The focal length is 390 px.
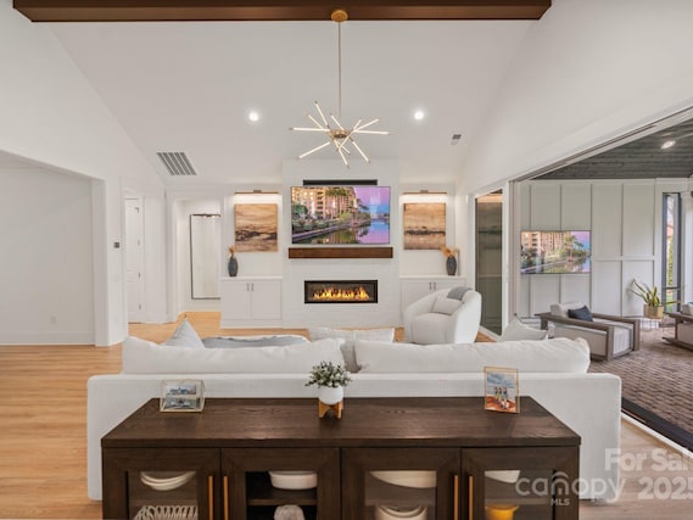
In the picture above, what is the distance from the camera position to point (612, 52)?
10.2 feet

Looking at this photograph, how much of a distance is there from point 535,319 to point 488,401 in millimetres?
5868

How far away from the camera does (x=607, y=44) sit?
3.14 metres

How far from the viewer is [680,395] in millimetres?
3582

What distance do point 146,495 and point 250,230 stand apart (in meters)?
5.96

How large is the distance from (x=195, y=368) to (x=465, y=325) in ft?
11.2

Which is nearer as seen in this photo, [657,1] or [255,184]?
[657,1]

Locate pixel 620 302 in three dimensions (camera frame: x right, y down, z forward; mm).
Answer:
(4906, 763, 7082)

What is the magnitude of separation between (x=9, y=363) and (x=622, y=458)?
633 centimetres

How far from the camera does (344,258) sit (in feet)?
21.8

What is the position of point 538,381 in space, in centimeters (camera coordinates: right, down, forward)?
(100, 64, 206)

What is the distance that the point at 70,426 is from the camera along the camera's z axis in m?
3.07

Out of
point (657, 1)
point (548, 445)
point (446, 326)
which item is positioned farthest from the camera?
point (446, 326)

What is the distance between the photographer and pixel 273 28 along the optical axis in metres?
4.57

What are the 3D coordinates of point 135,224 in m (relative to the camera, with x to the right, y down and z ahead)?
(-3.89, -0.65, 7.17)

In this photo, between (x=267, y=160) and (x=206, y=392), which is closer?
(x=206, y=392)

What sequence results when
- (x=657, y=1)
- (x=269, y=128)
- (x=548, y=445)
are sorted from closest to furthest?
1. (x=548, y=445)
2. (x=657, y=1)
3. (x=269, y=128)

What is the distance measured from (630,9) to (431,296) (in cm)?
363

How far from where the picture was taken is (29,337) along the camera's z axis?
222 inches

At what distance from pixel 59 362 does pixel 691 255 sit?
32.7 ft

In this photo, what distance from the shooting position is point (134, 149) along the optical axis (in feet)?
20.4

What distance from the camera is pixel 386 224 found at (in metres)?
6.60

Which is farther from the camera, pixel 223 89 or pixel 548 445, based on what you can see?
pixel 223 89
